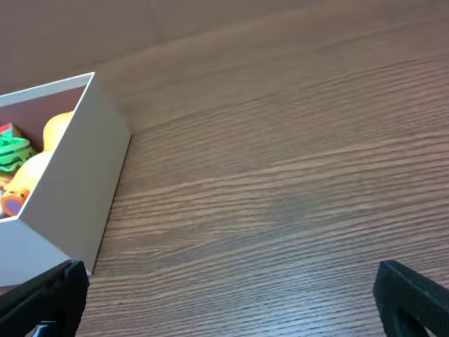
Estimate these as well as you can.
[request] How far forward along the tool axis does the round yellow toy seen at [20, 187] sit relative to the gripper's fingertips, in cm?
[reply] 15.8
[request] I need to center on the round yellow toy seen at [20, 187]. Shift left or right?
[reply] left
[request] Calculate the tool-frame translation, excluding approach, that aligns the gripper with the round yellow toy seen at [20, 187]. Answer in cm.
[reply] left 18.1, down 5.4
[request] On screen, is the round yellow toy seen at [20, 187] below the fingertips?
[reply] no
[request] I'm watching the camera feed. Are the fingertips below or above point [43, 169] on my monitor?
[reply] below
